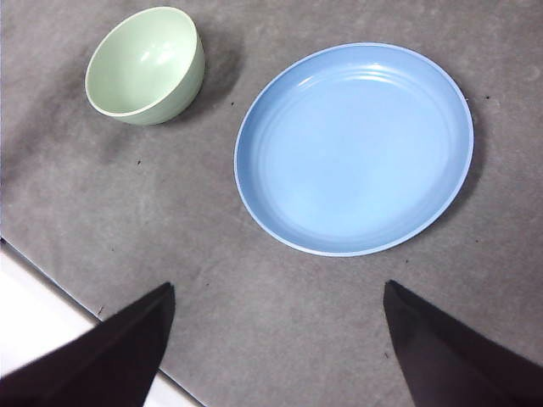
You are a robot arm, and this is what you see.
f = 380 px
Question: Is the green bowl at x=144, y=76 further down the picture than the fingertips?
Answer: no

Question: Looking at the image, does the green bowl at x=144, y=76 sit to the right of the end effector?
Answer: no

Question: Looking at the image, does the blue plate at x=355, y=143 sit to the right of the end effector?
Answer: yes

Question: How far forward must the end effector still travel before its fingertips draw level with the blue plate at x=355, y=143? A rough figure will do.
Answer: about 24 centimetres

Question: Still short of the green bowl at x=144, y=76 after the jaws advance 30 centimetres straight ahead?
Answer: yes

